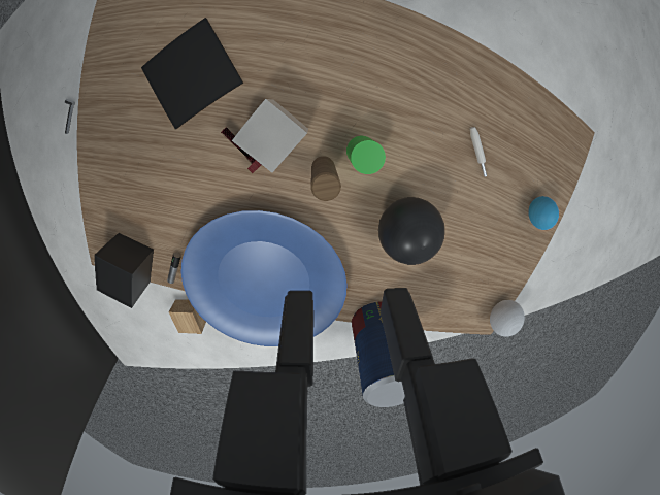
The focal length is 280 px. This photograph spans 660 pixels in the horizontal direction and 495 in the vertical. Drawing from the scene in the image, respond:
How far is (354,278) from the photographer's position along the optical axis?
32.8 centimetres

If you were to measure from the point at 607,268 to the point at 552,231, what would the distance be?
0.901 feet

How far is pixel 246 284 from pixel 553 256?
454 millimetres

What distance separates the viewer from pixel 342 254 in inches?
12.20

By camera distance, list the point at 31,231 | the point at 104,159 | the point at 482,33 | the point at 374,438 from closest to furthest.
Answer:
1. the point at 482,33
2. the point at 104,159
3. the point at 31,231
4. the point at 374,438

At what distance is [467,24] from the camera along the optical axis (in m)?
0.187

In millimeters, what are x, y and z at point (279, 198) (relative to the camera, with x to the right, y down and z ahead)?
(-51, -50, 273)

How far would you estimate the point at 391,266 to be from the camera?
32.2 cm

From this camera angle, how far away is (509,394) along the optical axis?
1.839 m

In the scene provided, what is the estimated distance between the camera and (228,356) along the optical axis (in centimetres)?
39.3

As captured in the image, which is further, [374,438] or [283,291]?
[374,438]

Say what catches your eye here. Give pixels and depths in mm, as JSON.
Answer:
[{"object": "bolt", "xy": [230, 136], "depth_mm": 227}, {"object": "plug", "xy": [477, 149], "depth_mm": 246}, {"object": "cylinder", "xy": [325, 179], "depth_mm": 197}, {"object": "cube", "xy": [270, 134], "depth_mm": 201}, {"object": "ball", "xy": [411, 230], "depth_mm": 230}, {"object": "can", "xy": [374, 358], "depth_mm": 271}]

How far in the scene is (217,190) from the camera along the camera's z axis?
26.4cm

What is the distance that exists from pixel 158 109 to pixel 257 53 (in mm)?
114

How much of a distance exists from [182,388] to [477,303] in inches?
71.75

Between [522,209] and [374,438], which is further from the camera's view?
[374,438]

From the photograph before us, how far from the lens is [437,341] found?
131.4 centimetres

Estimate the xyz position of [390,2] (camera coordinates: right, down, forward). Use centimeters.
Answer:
(5.6, -22.7, 17.9)
